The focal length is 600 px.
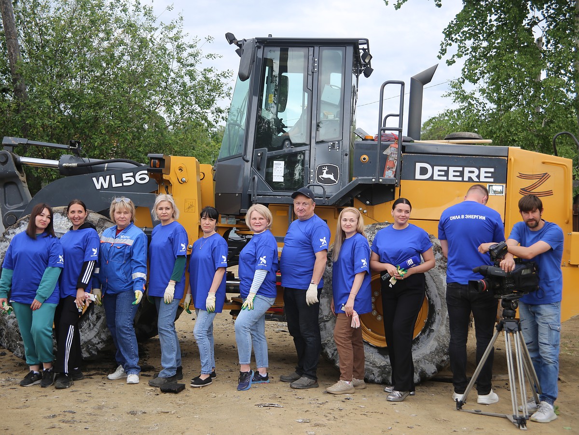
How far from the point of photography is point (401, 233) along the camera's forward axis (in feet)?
18.1

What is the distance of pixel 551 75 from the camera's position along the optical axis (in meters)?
13.1

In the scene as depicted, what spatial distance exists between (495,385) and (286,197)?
9.50 ft

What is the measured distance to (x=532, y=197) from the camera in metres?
5.08

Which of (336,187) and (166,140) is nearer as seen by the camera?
(336,187)

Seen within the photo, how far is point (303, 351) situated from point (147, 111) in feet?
37.0

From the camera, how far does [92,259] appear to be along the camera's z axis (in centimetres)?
576

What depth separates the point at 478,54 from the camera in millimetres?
14336

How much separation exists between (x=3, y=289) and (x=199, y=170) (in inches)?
94.5

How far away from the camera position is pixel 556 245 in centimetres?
501

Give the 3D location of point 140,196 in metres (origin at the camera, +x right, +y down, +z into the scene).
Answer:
(-1.67, -0.23, 6.73)

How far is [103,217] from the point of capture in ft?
21.1

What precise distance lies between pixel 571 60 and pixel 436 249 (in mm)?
8845

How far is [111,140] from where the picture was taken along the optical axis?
14.6 metres

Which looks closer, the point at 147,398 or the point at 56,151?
the point at 147,398

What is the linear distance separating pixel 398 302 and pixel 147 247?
261 centimetres

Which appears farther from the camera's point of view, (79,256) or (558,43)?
(558,43)

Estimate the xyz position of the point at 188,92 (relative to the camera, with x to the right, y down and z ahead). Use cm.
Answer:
(-278, -344, 1650)

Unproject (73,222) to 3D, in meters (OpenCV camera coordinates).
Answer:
(-2.11, 0.05, 5.87)

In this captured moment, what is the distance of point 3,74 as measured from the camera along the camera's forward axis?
46.8ft

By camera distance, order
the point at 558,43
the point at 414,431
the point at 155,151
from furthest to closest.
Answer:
the point at 155,151
the point at 558,43
the point at 414,431

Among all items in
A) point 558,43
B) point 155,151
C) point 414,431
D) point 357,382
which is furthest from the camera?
point 155,151

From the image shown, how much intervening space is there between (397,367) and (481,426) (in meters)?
0.94
